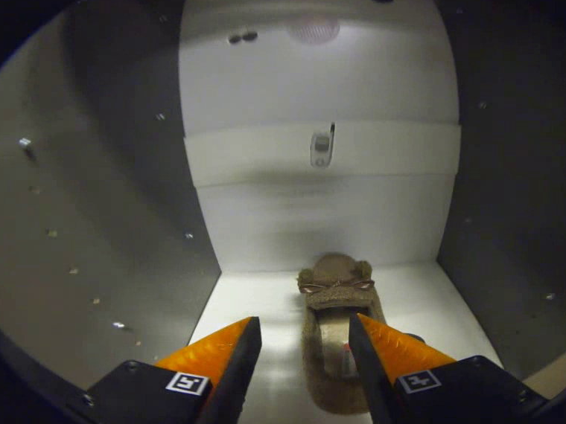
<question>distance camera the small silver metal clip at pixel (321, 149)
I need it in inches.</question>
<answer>10.5 inches or so.</answer>
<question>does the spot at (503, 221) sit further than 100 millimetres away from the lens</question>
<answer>Yes.</answer>
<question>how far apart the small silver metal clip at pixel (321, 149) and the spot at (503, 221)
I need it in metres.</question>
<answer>Best guess: 0.220 metres.</answer>
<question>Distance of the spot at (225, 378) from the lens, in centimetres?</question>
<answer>Roughly 7.4 centimetres.</answer>
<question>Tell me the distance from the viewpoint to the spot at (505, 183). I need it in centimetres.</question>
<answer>About 16.2 centimetres from the camera.</answer>
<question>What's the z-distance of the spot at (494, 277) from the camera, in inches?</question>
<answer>6.9 inches, roughly.</answer>
